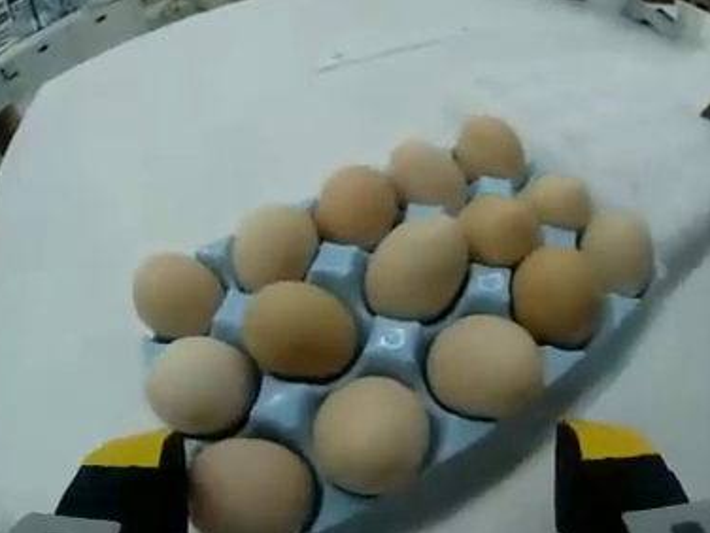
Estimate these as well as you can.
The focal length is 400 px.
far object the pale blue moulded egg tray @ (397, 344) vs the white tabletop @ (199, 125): white tabletop
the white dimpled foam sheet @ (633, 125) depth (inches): 10
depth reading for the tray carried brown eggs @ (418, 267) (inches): 6
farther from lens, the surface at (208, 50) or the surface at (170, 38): surface at (170, 38)
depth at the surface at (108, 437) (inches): 7
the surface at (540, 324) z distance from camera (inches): 6
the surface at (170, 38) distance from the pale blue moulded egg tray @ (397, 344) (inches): 31
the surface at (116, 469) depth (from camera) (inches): 3
